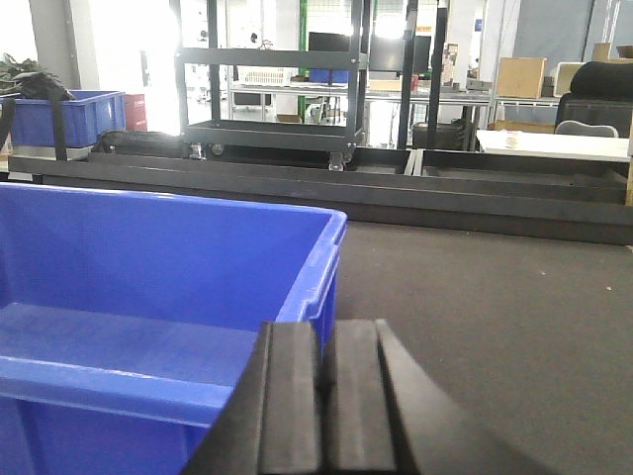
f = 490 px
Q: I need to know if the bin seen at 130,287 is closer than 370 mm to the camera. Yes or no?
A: No.
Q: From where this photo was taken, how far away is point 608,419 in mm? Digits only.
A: 498
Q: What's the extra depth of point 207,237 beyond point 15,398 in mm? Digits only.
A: 313
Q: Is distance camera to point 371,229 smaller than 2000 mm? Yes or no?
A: Yes.
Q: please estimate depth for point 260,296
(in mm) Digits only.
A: 606
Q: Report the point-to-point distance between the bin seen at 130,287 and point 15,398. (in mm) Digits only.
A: 358
